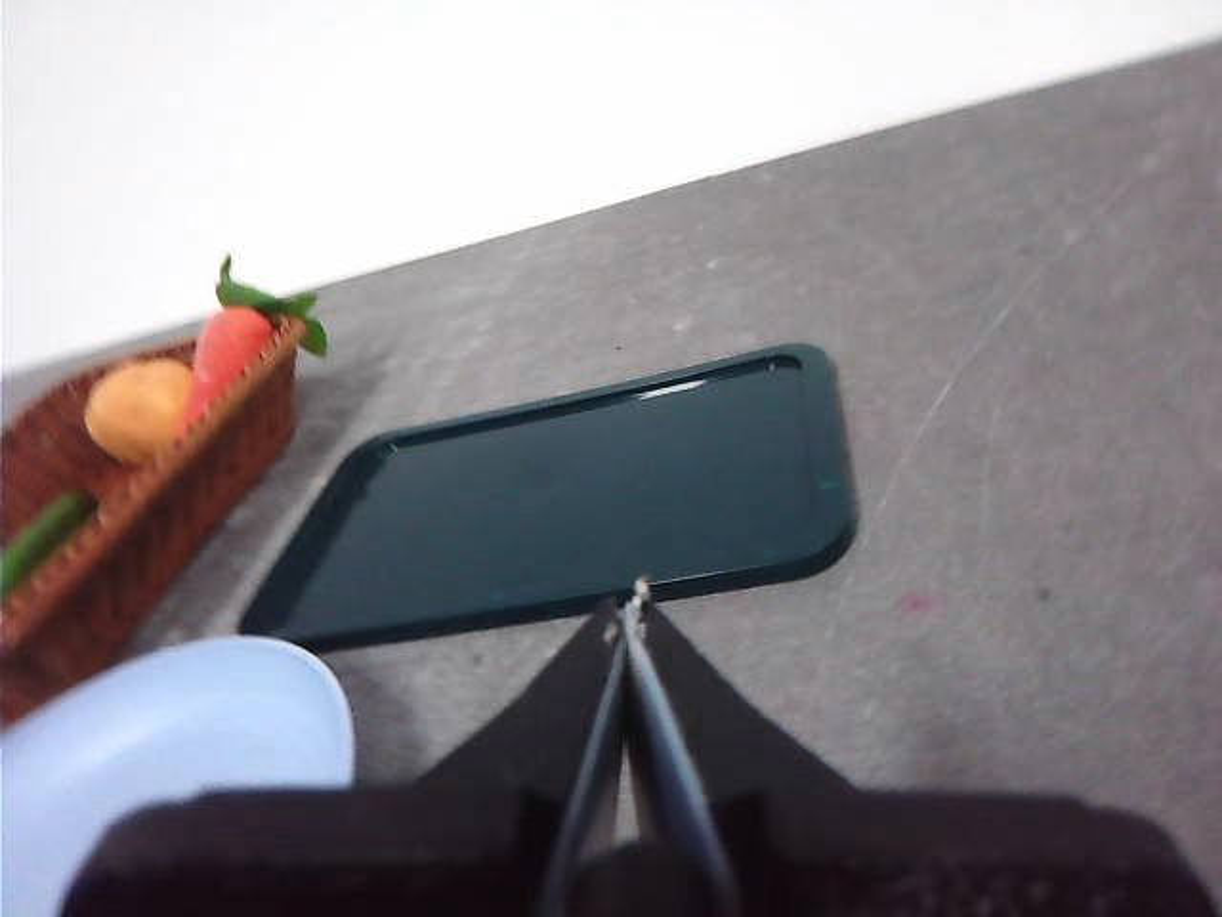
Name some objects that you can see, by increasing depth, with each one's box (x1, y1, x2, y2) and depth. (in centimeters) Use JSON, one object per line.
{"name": "white plate", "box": [0, 636, 353, 917], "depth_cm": 33.3}
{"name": "brown wicker basket", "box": [0, 319, 304, 724], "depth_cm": 35.4}
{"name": "dark green tray", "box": [241, 346, 855, 650], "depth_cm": 36.0}
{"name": "green cucumber", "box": [0, 491, 95, 598], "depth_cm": 46.9}
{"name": "orange potato", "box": [84, 359, 191, 464], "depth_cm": 50.0}
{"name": "red carrot", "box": [178, 256, 327, 436], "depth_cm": 50.2}

